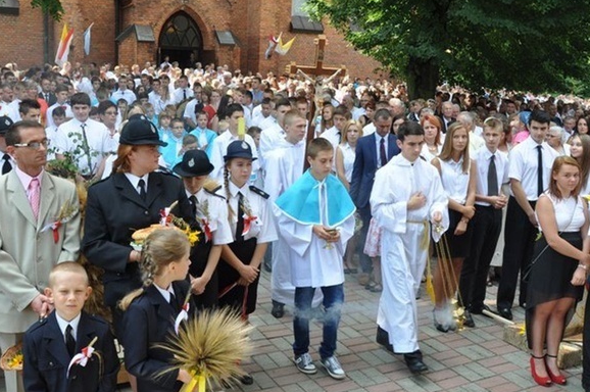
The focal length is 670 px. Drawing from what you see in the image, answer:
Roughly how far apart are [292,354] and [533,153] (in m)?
3.66

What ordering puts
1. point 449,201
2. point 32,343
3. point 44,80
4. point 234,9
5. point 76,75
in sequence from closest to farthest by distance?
point 32,343 < point 449,201 < point 44,80 < point 76,75 < point 234,9

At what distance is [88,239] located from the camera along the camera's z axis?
4.42 meters

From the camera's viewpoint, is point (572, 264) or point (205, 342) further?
point (572, 264)

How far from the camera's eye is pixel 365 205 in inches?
341

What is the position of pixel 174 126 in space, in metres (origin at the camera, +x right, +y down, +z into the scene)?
(-1.80, -1.04, 9.98)

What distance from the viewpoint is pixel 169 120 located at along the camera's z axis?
10.3 metres

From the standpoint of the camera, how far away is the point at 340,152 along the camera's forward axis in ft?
29.4

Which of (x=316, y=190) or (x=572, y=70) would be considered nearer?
(x=316, y=190)

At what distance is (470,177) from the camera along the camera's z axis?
23.8ft

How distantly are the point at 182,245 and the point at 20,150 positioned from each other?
145 centimetres

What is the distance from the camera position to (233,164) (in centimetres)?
569

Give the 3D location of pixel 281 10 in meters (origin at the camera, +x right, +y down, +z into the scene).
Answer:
(-0.61, -8.28, 29.80)

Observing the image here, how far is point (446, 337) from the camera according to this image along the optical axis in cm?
705

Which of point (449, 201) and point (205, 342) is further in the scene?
point (449, 201)

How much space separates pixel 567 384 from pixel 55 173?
5018 millimetres

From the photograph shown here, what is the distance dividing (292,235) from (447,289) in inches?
85.3

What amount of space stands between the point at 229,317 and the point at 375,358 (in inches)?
112

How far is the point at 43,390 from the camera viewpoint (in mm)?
3686

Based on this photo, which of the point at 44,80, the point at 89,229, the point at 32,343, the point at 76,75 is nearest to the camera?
the point at 32,343

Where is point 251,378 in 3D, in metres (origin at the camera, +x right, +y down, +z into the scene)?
(-0.38, 1.59, 5.90)

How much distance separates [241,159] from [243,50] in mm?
24854

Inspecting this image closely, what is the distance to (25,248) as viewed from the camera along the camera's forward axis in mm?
4464
